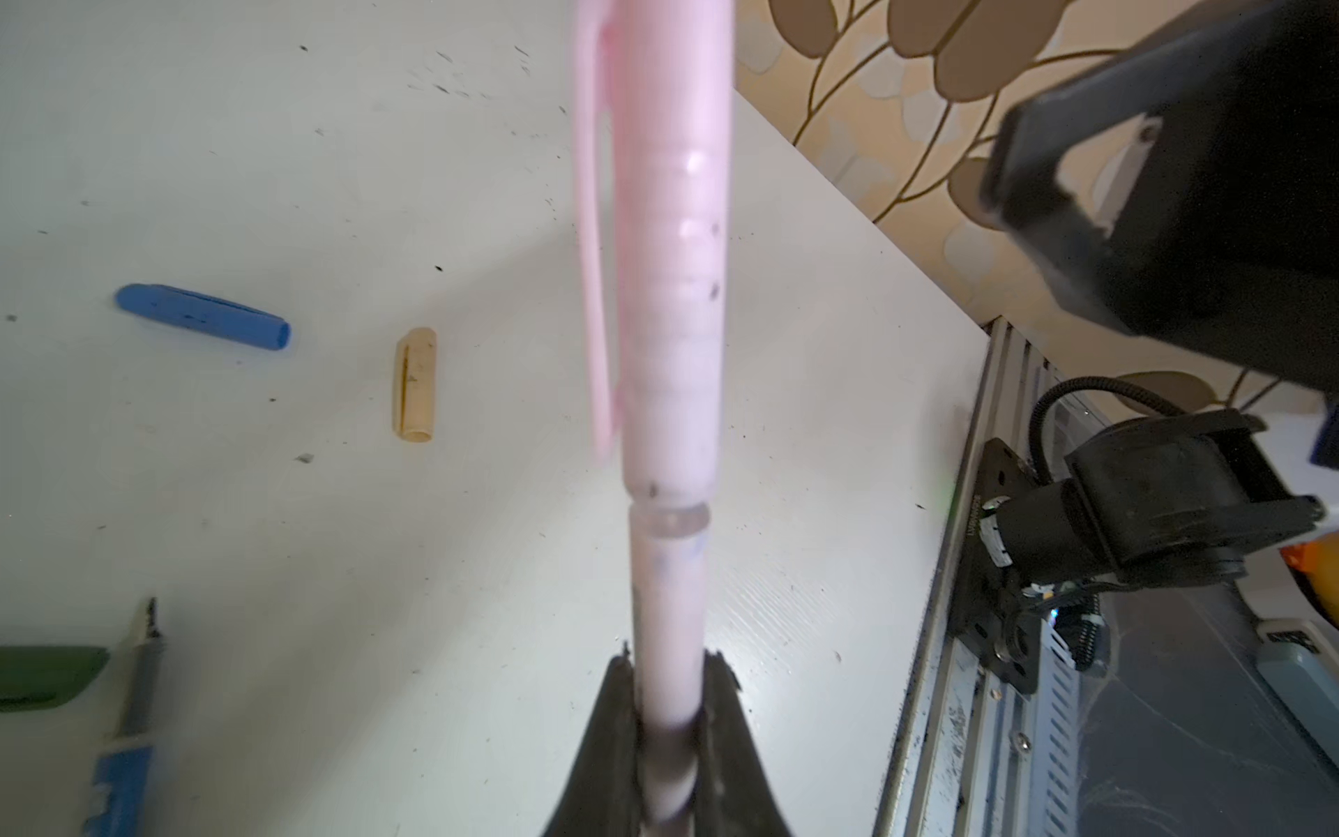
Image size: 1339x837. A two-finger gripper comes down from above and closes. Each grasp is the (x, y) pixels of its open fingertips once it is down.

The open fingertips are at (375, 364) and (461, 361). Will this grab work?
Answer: Yes

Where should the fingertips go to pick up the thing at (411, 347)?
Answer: [[375, 379], [459, 383]]

